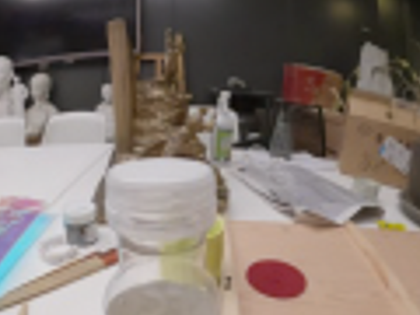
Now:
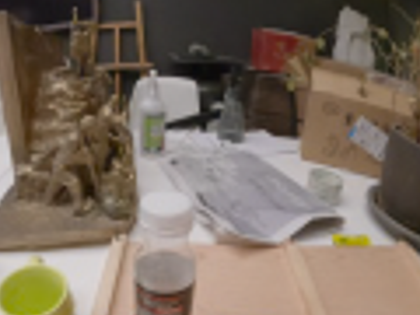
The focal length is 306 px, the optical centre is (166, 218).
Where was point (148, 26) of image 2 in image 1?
[187, 59]
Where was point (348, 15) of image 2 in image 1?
[369, 51]
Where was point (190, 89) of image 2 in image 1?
[232, 118]
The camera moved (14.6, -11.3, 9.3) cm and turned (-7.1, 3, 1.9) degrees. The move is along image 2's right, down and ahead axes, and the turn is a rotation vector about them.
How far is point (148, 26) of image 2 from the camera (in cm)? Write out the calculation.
In image 1: (187, 59)
Lens distortion: too large to triangulate
Depth ≈ 201.7 cm
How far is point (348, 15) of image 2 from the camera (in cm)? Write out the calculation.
In image 1: (369, 51)
Lens distortion: too large to triangulate
Depth ≈ 156.8 cm
